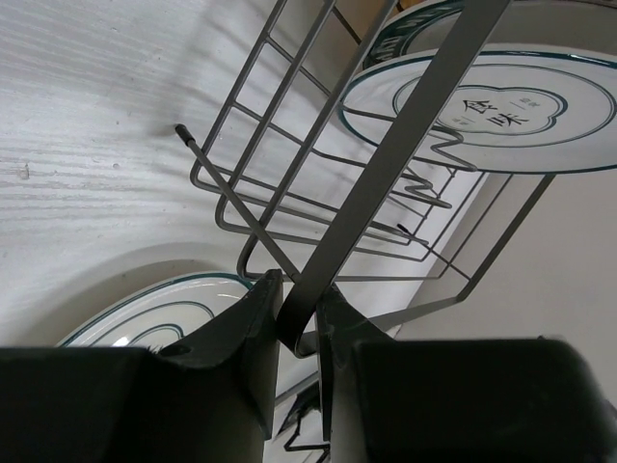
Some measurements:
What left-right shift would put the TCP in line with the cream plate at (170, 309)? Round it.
0.09 m to the left
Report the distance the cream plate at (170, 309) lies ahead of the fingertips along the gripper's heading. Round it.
0.04 m
